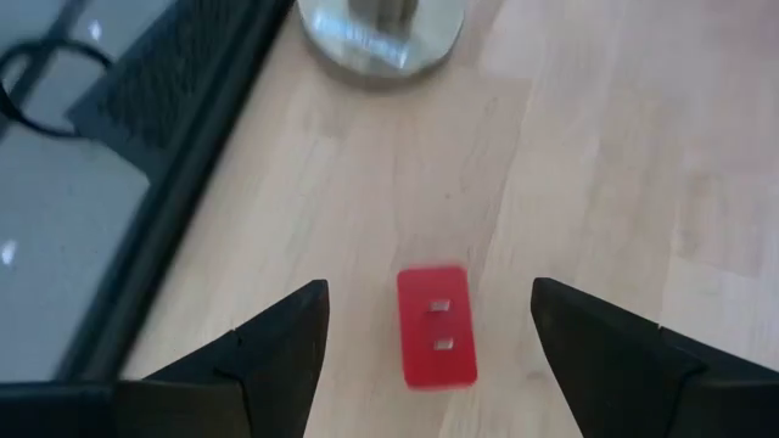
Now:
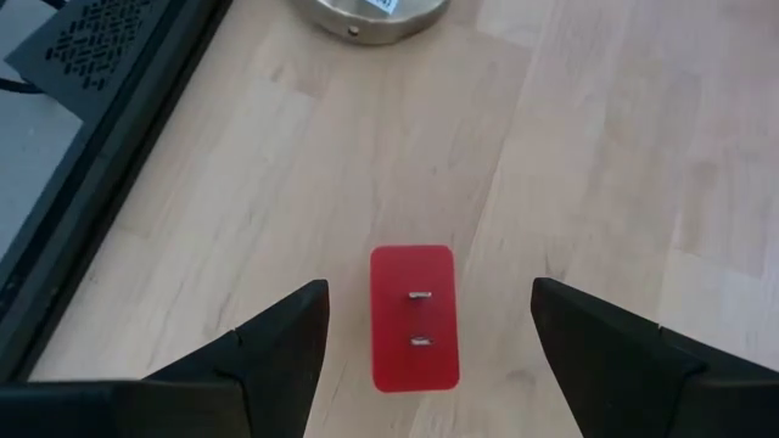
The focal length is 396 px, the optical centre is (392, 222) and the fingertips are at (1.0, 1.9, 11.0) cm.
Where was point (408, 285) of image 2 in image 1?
[429, 300]
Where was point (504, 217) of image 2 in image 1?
[514, 233]
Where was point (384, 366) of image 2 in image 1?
[412, 368]
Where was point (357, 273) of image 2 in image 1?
[386, 290]
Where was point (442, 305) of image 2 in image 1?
[459, 316]
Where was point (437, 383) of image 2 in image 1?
[458, 381]
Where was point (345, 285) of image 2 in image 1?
[376, 300]
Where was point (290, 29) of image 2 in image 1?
[316, 81]
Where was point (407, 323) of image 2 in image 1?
[430, 331]
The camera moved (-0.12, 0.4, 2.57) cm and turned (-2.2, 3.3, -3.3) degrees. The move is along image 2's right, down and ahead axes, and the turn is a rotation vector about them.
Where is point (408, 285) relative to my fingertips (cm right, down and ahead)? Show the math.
In image 1: (429, 300)
Lens distortion: small
Without the rotation = (429, 300) rotated by (2.2, -3.3, 3.3) degrees = (402, 285)
Disparity in x = 402 - 408 = -6 px, too small to triangulate
Estimated depth ≈ 12.4 cm
Right of the camera = (x - centre x) × depth / focal length = (408 - 392) × 12.4 / 396 = 0.5 cm
Down from the camera = (y - centre y) × depth / focal length = (285 - 222) × 12.4 / 396 = 2.0 cm
From the fingertips = (right, down, depth) - fingertips = (0.5, 2.0, 12.4) - (1.0, 1.9, 11.0) = (-0.5, 0.1, 1.4) cm
Between the fingers? maybe
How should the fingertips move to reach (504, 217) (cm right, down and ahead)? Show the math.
In image 1: (514, 233)
Lens distortion: small
Without the rotation = (514, 233) rotated by (2.2, -3.3, 3.3) degrees = (489, 224)
Disparity in x = 489 - 504 = -15 px
Pixels from centre = 489 - 392 = 97 px
Depth = (focal length × move right - pixels from centre × move ahead) / disparity = (396 × (-0.12) - 97 × 2.57) / (-15) = (-47.52 - 249.29) / (-15) = -296.81 / (-15) = 19.8 cm
Right of the camera = (x - centre x) × depth / focal length = (504 - 392) × 19.8 / 396 = 5.6 cm
Down from the camera = (y - centre y) × depth / focal length = (217 - 222) × 19.8 / 396 = -0.2 cm
From the fingertips = (right, down, depth) - fingertips = (5.6, -0.2, 19.8) - (1.0, 1.9, 11.0) = (4.6, -2.1, 8.8) cm
Between the fingers? no
